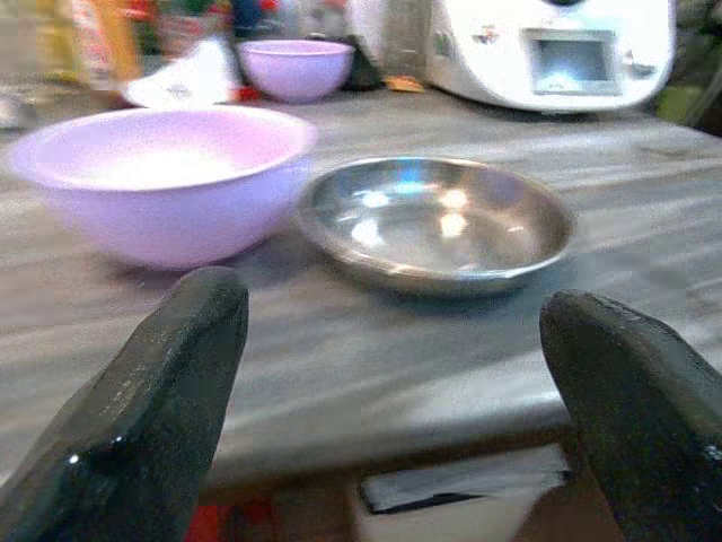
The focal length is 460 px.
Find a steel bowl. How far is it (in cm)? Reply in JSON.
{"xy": [434, 220], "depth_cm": 30.7}
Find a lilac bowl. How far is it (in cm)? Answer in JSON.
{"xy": [163, 174], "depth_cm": 29.7}
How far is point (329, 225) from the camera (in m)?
0.275
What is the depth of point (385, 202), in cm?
31.2
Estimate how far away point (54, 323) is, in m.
0.223
